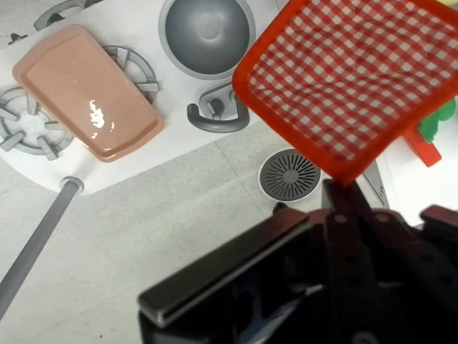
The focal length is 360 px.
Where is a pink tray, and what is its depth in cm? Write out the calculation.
Position in the image: (80, 85)
Edges: (59, 122), (120, 68)
Apparent size = √((120 − 59)² + (122 − 68)²) = 81 px
Actual size ≈ 14.7 cm
Depth = focal length × actual size / apparent size = 360 × 14.7 / 81 = 65.3 cm
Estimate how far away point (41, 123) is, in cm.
65.3
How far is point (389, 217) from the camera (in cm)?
12.9
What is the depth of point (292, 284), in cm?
12.4
